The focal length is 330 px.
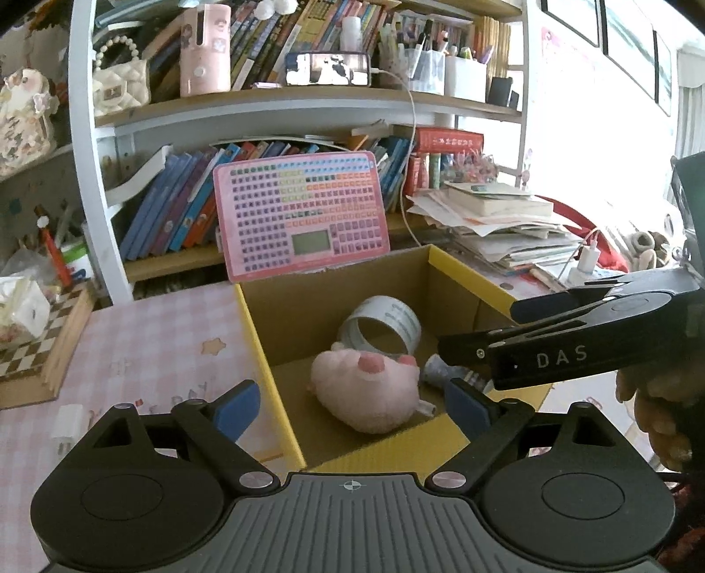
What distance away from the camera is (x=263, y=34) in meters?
0.45

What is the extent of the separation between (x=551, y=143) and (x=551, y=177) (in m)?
0.15

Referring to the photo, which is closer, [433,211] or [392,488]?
[392,488]

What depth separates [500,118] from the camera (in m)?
0.69

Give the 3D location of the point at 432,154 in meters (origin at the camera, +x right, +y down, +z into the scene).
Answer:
(0.190, -0.365, 0.731)

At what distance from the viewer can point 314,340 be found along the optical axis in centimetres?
38.4

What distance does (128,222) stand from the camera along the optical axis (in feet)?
1.72

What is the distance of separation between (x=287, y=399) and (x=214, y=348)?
14.1 centimetres

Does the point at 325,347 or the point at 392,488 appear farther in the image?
the point at 325,347

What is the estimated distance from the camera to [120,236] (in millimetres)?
516

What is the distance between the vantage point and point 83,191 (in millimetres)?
377

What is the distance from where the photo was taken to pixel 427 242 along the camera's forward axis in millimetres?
736

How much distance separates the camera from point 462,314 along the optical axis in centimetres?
36.8

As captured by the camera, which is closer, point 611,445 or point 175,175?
point 611,445

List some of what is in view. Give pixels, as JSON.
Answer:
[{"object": "cardboard box", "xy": [271, 353]}]

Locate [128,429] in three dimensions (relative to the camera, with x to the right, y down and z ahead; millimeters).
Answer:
(-61, 34, 70)

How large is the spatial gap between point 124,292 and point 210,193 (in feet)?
0.81

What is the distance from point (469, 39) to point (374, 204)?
51.8 centimetres
